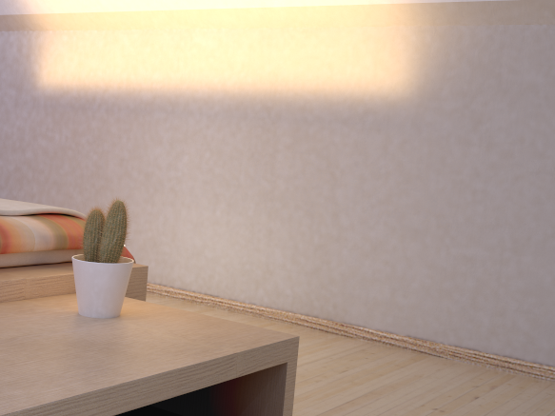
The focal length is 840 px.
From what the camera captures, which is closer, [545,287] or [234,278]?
[545,287]

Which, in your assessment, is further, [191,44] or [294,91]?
[191,44]

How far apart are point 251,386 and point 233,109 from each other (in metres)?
1.97

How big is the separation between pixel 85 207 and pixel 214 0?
1.26 meters

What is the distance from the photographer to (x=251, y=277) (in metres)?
3.67

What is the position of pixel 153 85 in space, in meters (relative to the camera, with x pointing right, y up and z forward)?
(-0.58, 0.58, 3.96)

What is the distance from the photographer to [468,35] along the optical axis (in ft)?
10.3

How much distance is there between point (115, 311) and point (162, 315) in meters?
0.12

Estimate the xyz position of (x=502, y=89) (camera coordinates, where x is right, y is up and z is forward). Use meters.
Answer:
(0.81, 0.42, 3.09)

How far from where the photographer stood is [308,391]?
8.43 feet

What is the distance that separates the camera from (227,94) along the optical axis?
374 cm

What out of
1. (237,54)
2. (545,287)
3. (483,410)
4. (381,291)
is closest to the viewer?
(483,410)

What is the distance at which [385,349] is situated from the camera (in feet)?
10.6

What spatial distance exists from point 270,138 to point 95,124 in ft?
3.40

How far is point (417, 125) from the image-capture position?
10.7ft

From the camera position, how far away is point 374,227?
11.0 ft

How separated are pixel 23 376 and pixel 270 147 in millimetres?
2308

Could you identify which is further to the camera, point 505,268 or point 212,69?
point 212,69

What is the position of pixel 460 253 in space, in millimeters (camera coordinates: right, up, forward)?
(681, -171, 3175)

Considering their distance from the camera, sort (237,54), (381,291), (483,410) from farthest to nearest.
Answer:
(237,54) > (381,291) > (483,410)

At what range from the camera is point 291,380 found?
6.29 feet

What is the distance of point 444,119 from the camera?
126 inches

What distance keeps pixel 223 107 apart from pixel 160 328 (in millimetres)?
2011
